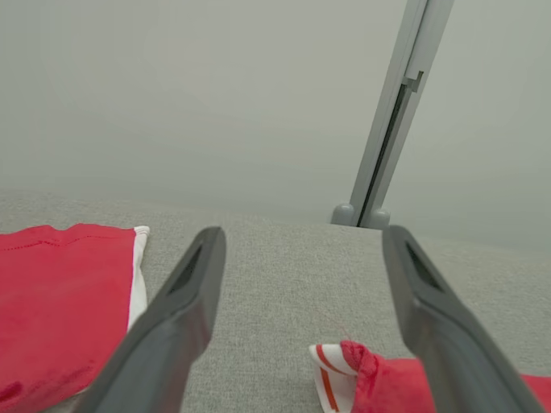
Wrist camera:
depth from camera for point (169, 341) 75 mm
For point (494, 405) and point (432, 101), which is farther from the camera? Point (432, 101)
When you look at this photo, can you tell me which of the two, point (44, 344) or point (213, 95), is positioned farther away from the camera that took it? Point (213, 95)
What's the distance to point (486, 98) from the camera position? 650 mm
